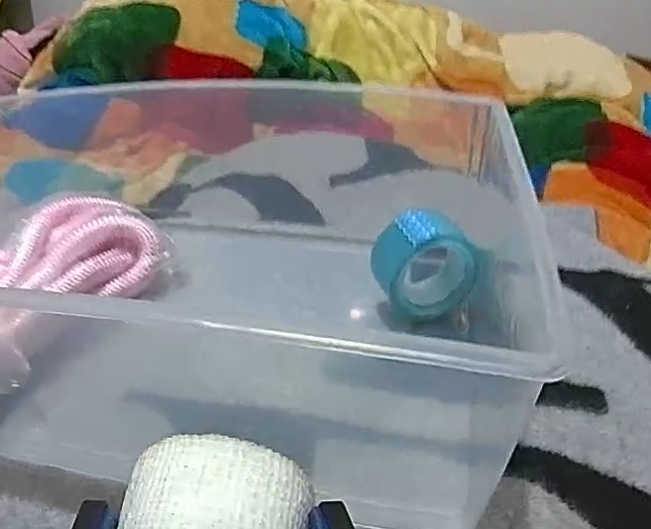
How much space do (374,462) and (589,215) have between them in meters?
0.403

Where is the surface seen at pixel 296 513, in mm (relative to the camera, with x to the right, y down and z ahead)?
(-4, 45, 106)

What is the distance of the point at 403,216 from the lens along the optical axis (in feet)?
0.733

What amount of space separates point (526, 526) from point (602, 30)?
1.689m

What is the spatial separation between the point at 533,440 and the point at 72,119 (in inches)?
9.36

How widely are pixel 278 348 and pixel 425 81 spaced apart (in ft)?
2.299

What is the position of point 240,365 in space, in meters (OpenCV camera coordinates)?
(-0.018, 0.021, 0.128)

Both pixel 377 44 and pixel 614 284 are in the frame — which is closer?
pixel 614 284

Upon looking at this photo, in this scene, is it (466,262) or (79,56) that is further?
(79,56)

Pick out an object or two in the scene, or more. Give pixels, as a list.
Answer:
- clear bin (180, 348)

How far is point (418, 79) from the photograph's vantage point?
0.764 metres

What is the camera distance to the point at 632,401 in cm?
20.1

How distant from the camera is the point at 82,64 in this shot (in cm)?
66.7

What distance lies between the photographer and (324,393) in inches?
5.08

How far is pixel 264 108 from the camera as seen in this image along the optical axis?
254mm

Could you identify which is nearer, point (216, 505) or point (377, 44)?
point (216, 505)

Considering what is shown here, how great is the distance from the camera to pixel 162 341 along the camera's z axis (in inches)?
5.00

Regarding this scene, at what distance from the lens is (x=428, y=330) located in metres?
0.229
